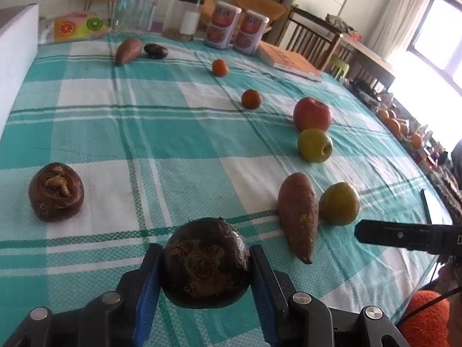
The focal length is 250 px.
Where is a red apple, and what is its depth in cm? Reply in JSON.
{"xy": [311, 113], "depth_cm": 35.1}
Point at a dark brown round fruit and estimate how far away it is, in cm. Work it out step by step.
Pixel: (206, 271)
Opposite edges: (164, 262), (248, 262)
Apparent size = 248 - 164 = 84 px
True size ~ 3.6 cm
Depth = focal length * true size / apparent size = 250 * 3.6 / 84 = 10.7 cm
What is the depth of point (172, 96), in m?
0.334
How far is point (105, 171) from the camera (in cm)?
21.6
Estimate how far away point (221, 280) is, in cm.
9.9
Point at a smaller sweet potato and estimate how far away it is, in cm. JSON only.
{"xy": [298, 198], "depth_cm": 22.1}
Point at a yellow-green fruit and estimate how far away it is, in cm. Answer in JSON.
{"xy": [340, 200], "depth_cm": 23.7}
